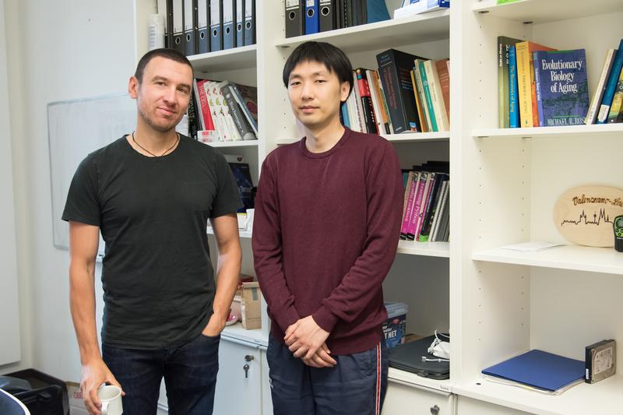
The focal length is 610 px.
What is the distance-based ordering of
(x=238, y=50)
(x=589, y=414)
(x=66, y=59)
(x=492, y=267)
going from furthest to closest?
(x=66, y=59) > (x=238, y=50) > (x=492, y=267) > (x=589, y=414)

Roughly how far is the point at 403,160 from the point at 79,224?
1.18 m

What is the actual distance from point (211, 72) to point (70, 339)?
195 cm

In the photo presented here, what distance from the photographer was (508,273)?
1.96 meters

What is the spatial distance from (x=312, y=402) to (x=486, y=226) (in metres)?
0.75

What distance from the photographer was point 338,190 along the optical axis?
1.77 metres

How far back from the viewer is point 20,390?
303 centimetres

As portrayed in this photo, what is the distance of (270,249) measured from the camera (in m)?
1.90

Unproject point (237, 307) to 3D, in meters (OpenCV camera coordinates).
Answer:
(-0.31, 0.42, 2.57)

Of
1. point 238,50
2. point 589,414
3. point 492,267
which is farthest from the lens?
point 238,50

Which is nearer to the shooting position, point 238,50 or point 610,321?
point 610,321

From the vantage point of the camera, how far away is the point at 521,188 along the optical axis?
2002 millimetres

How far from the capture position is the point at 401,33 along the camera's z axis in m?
2.04

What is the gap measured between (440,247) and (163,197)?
0.85 metres

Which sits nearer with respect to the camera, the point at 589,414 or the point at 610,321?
the point at 589,414

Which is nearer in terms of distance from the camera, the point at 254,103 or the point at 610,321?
the point at 610,321

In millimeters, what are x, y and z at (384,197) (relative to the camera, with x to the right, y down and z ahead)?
(207, -29, 1748)

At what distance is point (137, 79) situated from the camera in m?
1.87

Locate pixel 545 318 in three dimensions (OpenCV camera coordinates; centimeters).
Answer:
(77, 37, 203)

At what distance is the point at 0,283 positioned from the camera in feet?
12.3

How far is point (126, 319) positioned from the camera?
1796mm

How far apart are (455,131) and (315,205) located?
45 centimetres

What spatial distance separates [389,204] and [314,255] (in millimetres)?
267
